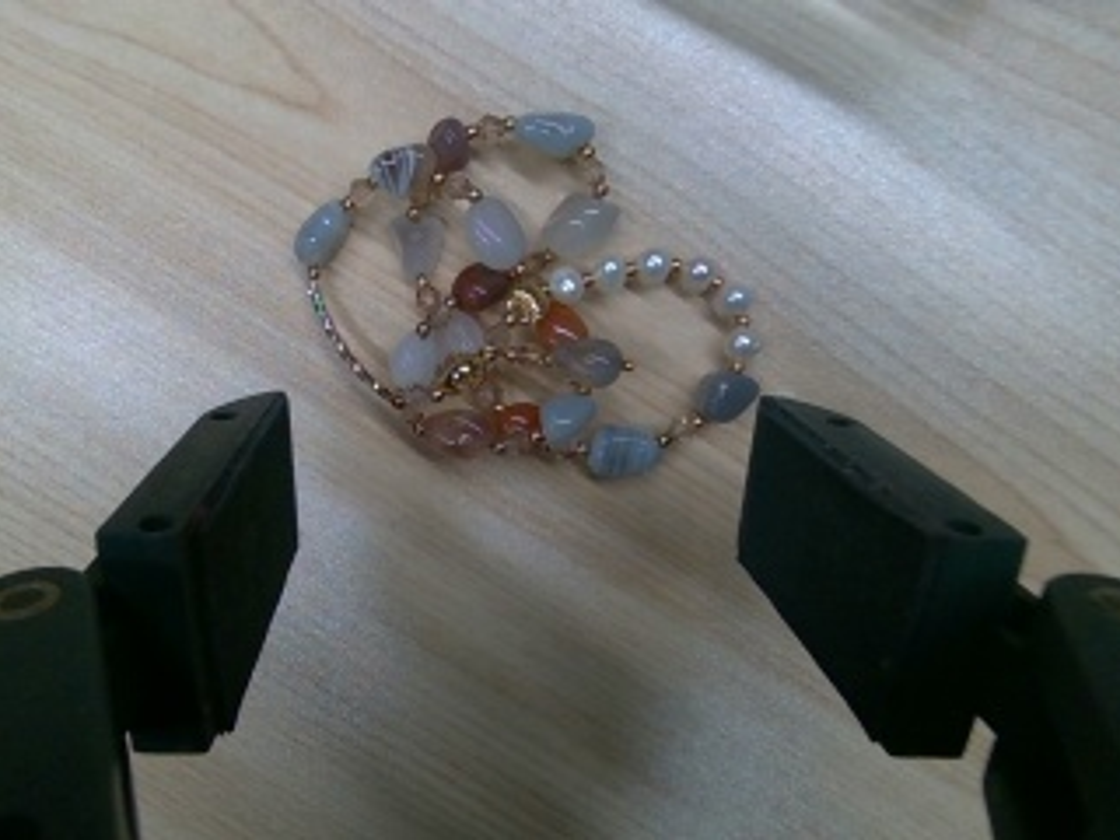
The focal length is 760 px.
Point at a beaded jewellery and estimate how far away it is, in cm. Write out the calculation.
Pixel: (498, 327)
Opposite edges: (385, 152), (660, 451)
Apparent size = sqrt((660 - 385)**2 + (451 - 152)**2) = 406 px
Physical size ~ 6.0 cm
Distance = focal length * physical size / apparent size = 760 * 6.0 / 406 = 11.2 cm
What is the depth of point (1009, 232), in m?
0.11
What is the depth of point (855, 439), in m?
0.08
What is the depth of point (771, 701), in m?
0.12
